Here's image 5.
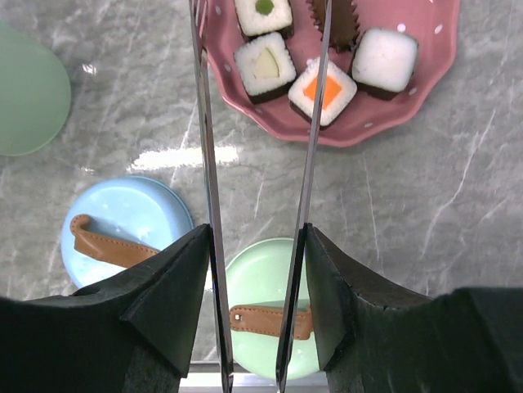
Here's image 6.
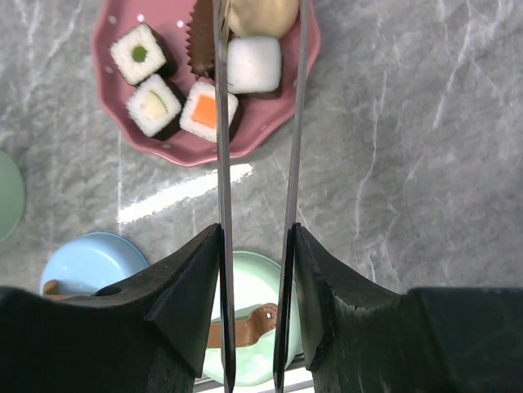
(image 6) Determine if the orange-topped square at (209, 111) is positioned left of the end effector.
yes
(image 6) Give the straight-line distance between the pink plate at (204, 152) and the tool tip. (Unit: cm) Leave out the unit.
14.2
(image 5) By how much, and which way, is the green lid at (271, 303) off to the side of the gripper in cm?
0.8 to the right
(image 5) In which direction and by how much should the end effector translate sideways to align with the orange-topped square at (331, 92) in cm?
5.1 to the right
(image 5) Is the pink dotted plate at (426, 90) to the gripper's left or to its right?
right
